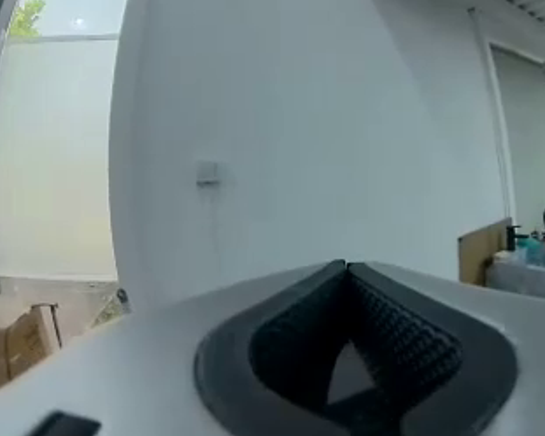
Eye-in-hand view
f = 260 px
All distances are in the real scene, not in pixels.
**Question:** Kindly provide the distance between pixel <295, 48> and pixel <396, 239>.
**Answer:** 106.6 centimeters

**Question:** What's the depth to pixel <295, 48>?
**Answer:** 102.2 centimeters

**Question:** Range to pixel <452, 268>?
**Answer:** 140.8 centimeters

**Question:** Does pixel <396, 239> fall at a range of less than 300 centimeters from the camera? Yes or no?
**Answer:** Yes

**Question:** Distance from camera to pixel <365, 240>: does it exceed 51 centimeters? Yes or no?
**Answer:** Yes

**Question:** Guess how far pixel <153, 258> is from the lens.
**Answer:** 103.7 centimeters

